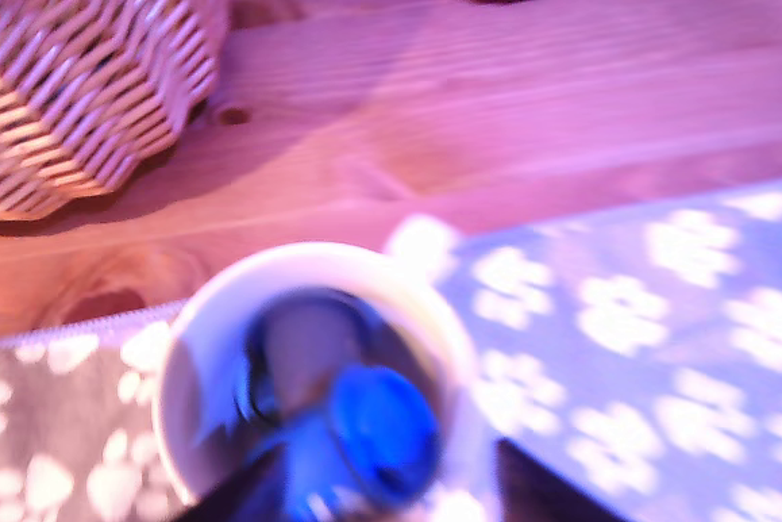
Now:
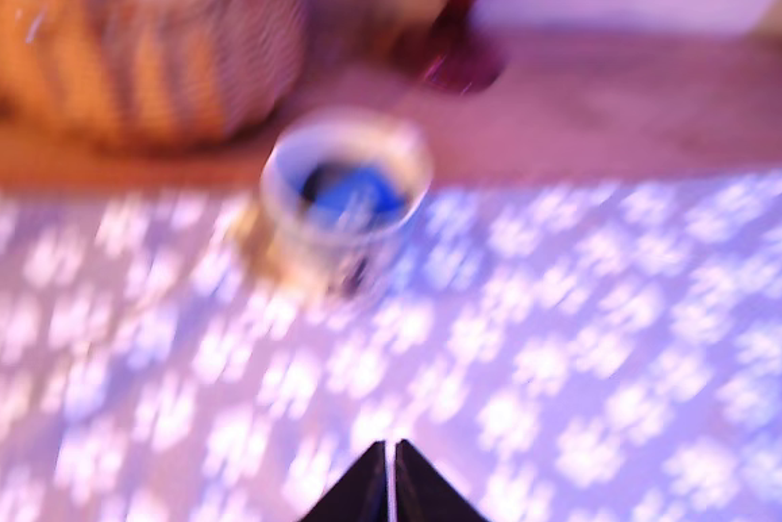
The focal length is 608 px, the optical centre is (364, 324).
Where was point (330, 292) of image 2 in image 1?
hidden
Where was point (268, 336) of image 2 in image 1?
out of view
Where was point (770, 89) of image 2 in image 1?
out of view
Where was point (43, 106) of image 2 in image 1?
out of view
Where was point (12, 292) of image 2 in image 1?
out of view
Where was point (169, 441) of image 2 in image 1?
out of view
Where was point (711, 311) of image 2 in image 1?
out of view
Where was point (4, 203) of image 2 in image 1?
out of view
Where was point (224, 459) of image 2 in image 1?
out of view
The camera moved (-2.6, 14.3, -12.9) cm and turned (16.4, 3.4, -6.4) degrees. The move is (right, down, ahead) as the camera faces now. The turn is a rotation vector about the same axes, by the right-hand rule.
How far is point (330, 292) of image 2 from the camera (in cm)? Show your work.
In image 1: hidden, so can't triangulate
Depth: about 33.8 cm
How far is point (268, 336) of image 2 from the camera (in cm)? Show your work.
In image 1: out of view, so can't triangulate
Depth: about 35.0 cm
